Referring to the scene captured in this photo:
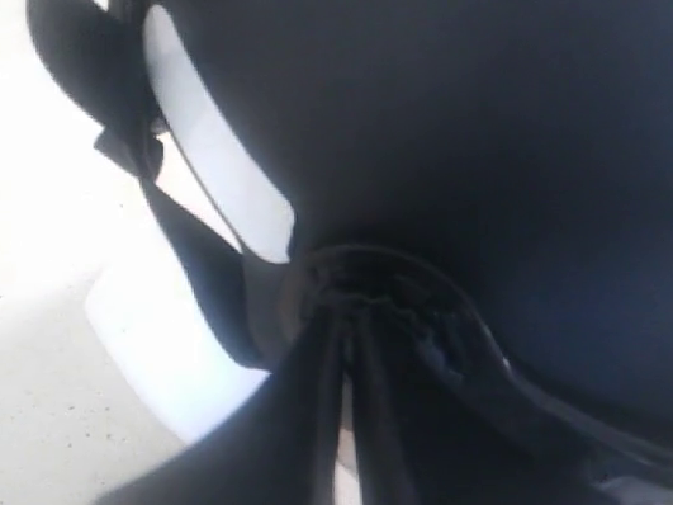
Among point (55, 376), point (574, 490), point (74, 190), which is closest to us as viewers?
point (574, 490)

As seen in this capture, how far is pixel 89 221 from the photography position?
41.9cm

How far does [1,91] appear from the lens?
42.4 centimetres

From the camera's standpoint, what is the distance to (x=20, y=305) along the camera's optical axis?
38.4cm

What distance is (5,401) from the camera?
364mm

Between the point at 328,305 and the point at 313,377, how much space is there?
0.100 ft

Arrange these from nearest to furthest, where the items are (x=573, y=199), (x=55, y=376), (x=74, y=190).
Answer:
(x=573, y=199)
(x=55, y=376)
(x=74, y=190)

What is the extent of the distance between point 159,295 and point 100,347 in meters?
0.066

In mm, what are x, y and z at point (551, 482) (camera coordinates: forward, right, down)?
(62, 21, 22)

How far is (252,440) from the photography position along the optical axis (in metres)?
0.071

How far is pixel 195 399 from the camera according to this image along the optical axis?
0.362 m

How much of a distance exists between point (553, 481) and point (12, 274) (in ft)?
1.283

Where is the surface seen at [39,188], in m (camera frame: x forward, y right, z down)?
(0.412, -0.192, -0.042)

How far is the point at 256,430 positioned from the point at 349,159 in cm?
6.2

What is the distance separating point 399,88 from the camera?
110 millimetres

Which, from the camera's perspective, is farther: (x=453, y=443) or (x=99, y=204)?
(x=99, y=204)

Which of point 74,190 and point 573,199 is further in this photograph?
point 74,190

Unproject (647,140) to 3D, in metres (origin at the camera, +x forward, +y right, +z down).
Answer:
(0.091, 0.046, -0.017)

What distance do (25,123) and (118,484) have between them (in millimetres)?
239

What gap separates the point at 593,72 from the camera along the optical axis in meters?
0.092

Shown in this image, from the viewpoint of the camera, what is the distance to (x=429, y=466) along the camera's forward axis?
0.065 m

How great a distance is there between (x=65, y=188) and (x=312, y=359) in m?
0.375

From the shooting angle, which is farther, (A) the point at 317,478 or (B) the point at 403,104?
(B) the point at 403,104
